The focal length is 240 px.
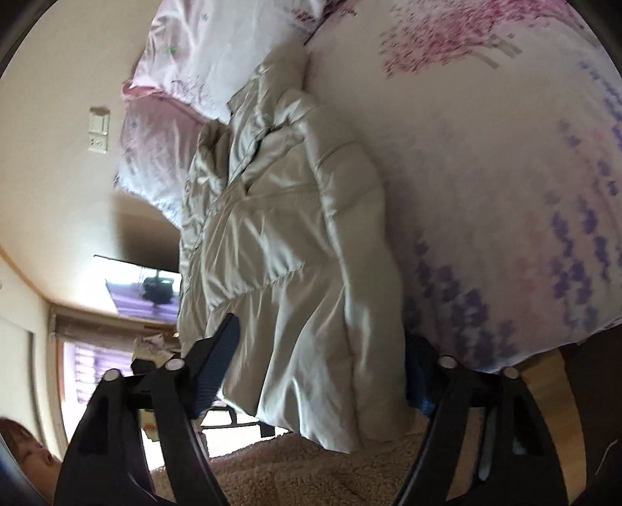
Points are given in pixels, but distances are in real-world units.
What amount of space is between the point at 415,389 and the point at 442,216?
75mm

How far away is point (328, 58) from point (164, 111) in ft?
1.53

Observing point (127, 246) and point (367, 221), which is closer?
point (367, 221)

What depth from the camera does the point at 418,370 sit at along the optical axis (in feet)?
0.24

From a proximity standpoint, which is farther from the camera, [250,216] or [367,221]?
[250,216]

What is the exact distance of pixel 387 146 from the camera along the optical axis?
0.13 m

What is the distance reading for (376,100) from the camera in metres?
0.14

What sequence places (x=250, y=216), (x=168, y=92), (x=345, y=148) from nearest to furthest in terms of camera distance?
(x=345, y=148) → (x=250, y=216) → (x=168, y=92)

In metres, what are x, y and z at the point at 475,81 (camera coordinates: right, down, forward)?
(0.088, -0.093, 0.080)

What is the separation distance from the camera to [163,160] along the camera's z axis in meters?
0.53

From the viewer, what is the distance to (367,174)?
4.68 inches

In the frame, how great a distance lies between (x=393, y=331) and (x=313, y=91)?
0.27 meters

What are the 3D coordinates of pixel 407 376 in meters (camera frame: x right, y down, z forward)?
(0.038, 0.048, 0.081)

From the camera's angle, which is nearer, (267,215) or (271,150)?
(267,215)

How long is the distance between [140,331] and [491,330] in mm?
3980

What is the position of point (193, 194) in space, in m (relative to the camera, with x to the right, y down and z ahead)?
(-0.188, -0.098, 0.348)

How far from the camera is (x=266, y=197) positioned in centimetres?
16.3

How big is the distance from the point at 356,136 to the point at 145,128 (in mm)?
608

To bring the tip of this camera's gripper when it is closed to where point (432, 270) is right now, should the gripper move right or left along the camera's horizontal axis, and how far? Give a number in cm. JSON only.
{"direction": "right", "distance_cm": 5.4}

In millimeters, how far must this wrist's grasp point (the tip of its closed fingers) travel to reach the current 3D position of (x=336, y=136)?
110

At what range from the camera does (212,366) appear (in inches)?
3.18

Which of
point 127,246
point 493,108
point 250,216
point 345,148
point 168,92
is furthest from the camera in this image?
point 127,246

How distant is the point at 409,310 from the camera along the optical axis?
0.348 feet

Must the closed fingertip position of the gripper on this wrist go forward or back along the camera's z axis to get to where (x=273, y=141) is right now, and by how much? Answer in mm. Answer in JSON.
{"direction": "forward", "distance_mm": 57}

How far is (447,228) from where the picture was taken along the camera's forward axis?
0.313 feet

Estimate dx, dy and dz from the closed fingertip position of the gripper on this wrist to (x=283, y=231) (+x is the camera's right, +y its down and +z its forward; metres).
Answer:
(-0.016, -0.050, 0.003)

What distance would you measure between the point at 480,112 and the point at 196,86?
503 mm
